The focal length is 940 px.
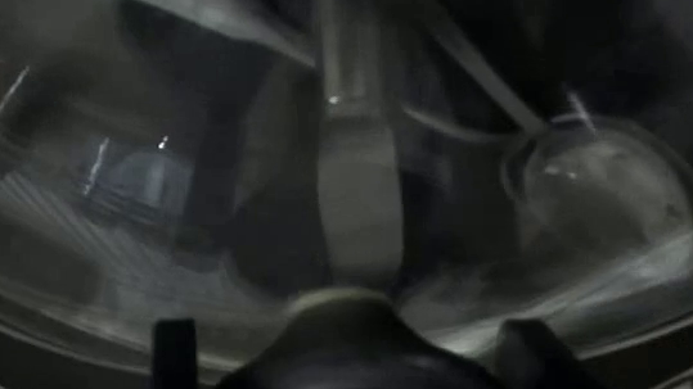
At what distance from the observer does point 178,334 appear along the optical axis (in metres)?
0.151

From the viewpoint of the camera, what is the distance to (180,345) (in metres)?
0.147

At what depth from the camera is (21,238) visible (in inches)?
7.80

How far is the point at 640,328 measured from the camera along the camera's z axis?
220 mm

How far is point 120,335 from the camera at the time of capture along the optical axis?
0.216 m

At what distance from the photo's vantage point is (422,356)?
15.3 cm

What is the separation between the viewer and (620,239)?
0.208 m

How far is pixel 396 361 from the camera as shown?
15.1 centimetres

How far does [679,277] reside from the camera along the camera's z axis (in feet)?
0.698
